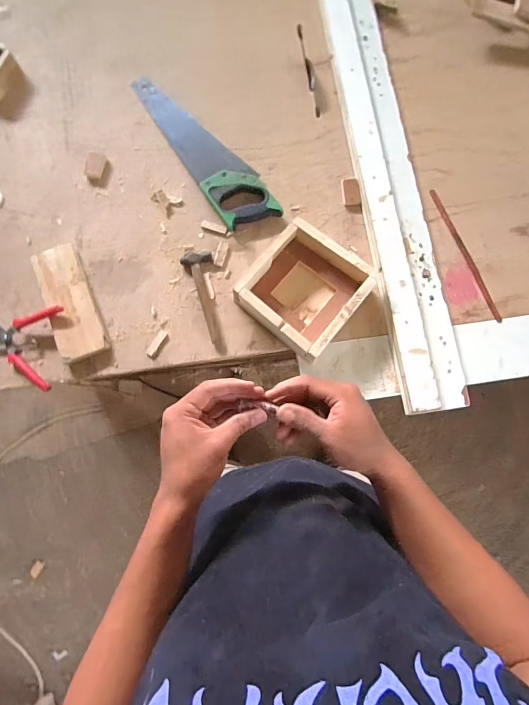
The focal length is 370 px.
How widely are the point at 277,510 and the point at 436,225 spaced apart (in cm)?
66.6

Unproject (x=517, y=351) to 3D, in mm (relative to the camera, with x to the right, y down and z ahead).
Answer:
(487, -2, 717)

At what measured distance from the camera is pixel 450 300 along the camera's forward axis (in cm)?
73.9

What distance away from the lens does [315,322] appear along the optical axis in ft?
2.31

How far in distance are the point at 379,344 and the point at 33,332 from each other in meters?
0.66

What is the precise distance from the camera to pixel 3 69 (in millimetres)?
752

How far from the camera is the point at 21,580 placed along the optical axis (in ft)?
4.27

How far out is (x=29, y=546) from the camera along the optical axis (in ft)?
4.32

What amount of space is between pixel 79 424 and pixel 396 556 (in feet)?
4.31

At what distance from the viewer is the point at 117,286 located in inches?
28.64

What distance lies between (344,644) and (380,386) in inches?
19.27

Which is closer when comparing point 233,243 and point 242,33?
point 233,243

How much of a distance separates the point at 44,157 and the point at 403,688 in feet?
3.16

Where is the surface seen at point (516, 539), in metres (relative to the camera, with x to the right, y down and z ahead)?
(0.890, 0.662, 1.313)

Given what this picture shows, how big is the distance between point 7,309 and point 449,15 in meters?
1.14

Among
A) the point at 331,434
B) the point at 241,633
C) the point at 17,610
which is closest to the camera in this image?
the point at 241,633

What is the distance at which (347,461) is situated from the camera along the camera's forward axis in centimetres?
37.1

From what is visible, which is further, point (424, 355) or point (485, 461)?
point (485, 461)

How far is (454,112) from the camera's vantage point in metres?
0.81

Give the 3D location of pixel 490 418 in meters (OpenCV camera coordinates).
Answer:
(0.838, 0.245, 1.377)

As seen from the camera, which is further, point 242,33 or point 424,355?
point 242,33

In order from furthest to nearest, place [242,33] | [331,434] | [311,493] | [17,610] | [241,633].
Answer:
1. [17,610]
2. [242,33]
3. [311,493]
4. [331,434]
5. [241,633]

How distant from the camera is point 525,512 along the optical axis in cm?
131.1
